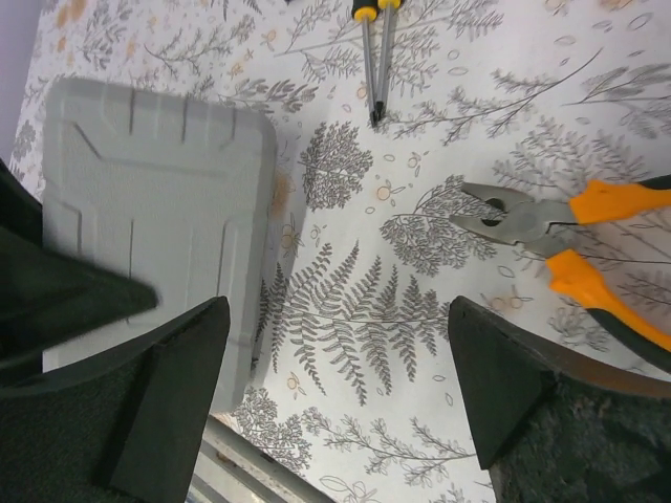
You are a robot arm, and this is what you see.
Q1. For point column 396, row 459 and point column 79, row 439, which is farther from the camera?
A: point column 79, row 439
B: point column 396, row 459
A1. B

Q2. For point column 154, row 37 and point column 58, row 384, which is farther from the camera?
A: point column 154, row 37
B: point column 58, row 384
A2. A

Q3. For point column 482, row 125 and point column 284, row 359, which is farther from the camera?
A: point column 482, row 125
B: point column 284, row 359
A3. B

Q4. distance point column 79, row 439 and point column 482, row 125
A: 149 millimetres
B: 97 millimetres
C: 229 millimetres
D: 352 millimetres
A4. C

